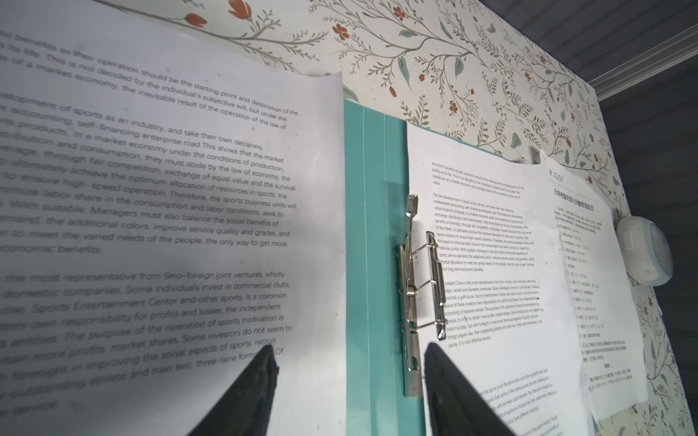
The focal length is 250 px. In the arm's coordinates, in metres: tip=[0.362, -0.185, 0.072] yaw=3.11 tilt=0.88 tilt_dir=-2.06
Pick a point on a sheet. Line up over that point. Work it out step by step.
Sheet: at (173, 149)
Spot straight below the gripper: (303, 340)
Offset right in the picture ≈ -0.076 m
Offset up in the picture ≈ 0.094 m
Picture right, in the arm's axes = (cos(yaw), sin(yaw)) = (cos(3.11), sin(3.11)) = (-1.000, 0.032)
Picture up, in the arm's axes = (-sin(yaw), cos(yaw)) = (-0.032, -1.000)
Move = offset right * picture right + offset up * picture up = -0.076 * (-1.000, 0.032) + 0.094 * (-0.032, -1.000) = (0.073, -0.096) m
New position = tip + move = (0.362, -0.185) + (0.073, -0.096) = (0.435, -0.281) m
Length of the move = sqrt(0.073^2 + (-0.096)^2) = 0.121 m
Lined up before the move (within 0.02 m)? 0.121 >= 0.02, so no
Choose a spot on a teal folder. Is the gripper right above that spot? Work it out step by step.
Teal folder: at (381, 414)
Spot straight below the gripper: (303, 340)
Offset right in the picture ≈ 0.055 m
Offset up in the picture ≈ -0.044 m
Picture right, in the arm's axes = (cos(yaw), sin(yaw)) = (cos(3.11), sin(3.11)) = (-1.000, 0.032)
Picture up, in the arm's axes = (-sin(yaw), cos(yaw)) = (-0.032, -1.000)
Move = offset right * picture right + offset up * picture up = 0.055 * (-1.000, 0.032) + (-0.044) * (-0.032, -1.000) = (-0.054, 0.046) m
New position = tip + move = (0.362, -0.185) + (-0.054, 0.046) = (0.308, -0.139) m
Length of the move = sqrt((-0.054)^2 + 0.046^2) = 0.071 m
Lined up (within 0.02 m)? 0.071 >= 0.02, so no
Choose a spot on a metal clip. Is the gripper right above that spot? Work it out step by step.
Metal clip: at (408, 289)
Spot straight below the gripper: (303, 340)
Offset right in the picture ≈ 0.076 m
Offset up in the picture ≈ 0.026 m
Picture right, in the arm's axes = (cos(yaw), sin(yaw)) = (cos(3.11), sin(3.11)) = (-1.000, 0.032)
Picture up, in the arm's axes = (-sin(yaw), cos(yaw)) = (-0.032, -1.000)
Move = offset right * picture right + offset up * picture up = 0.076 * (-1.000, 0.032) + 0.026 * (-0.032, -1.000) = (-0.077, -0.024) m
New position = tip + move = (0.362, -0.185) + (-0.077, -0.024) = (0.285, -0.209) m
Length of the move = sqrt((-0.077)^2 + (-0.024)^2) = 0.081 m
Lined up (within 0.02 m)? 0.081 >= 0.02, so no
